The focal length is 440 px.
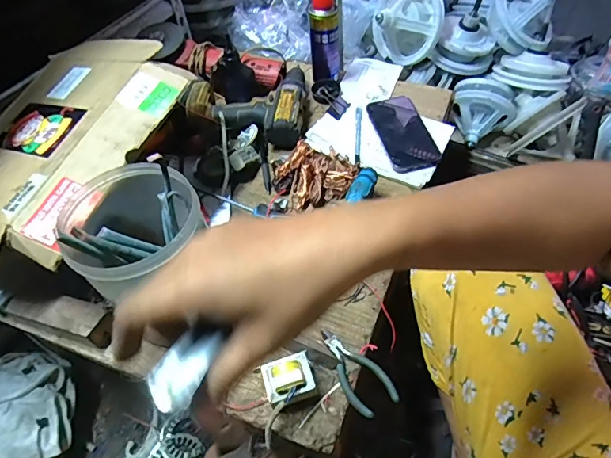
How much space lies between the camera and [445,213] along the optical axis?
0.25 metres

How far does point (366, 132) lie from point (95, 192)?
1.401ft

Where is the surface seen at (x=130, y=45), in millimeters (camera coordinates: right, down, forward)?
(-250, -262, 637)

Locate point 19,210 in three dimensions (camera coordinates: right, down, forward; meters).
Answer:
(-0.310, -0.021, 0.494)

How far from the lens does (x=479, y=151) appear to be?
2.900 ft

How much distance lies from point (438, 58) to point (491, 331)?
0.62m

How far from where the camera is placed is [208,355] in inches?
9.25

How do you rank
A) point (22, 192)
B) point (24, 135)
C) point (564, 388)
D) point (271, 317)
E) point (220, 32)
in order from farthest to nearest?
point (220, 32)
point (24, 135)
point (22, 192)
point (564, 388)
point (271, 317)

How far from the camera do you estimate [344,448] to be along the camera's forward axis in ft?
2.41

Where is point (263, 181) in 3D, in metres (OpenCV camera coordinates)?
(-0.067, -0.077, 0.706)

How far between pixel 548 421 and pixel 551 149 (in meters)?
0.59

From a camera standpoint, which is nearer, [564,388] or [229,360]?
[229,360]

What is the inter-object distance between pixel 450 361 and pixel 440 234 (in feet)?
1.03

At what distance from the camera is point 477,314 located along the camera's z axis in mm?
472

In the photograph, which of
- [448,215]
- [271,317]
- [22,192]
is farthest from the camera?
[22,192]

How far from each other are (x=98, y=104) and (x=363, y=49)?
2.033ft

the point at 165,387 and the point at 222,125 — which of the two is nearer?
the point at 165,387

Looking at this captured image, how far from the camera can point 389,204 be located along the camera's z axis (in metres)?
0.25

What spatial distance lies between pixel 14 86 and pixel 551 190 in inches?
32.08

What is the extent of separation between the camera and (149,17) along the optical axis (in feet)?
2.99

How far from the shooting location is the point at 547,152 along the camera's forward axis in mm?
847

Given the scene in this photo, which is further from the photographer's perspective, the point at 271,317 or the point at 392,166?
the point at 392,166

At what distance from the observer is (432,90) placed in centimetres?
80.4
